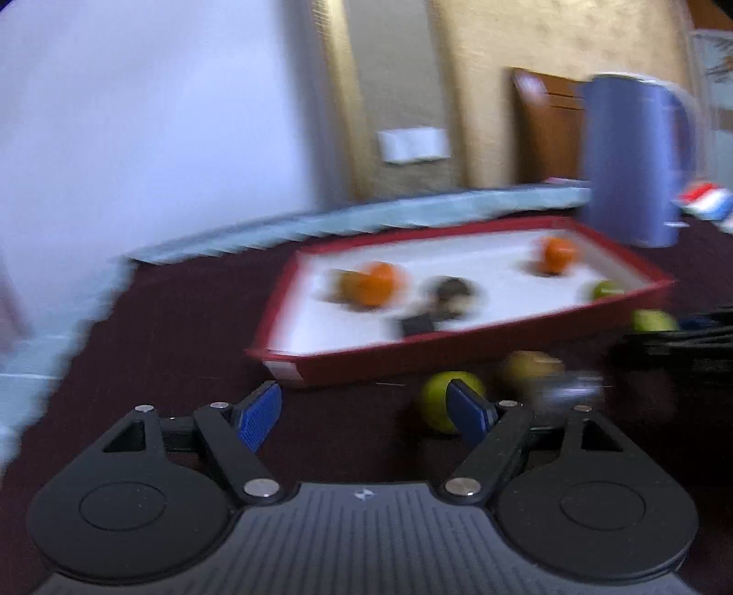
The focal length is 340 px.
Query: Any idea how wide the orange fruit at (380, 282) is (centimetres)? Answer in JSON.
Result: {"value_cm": 3.3}
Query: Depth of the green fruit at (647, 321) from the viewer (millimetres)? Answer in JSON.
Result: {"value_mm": 173}
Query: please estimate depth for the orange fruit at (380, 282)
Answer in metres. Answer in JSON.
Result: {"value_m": 0.292}
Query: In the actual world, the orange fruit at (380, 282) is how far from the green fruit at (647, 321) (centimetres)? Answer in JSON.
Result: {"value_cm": 21.6}
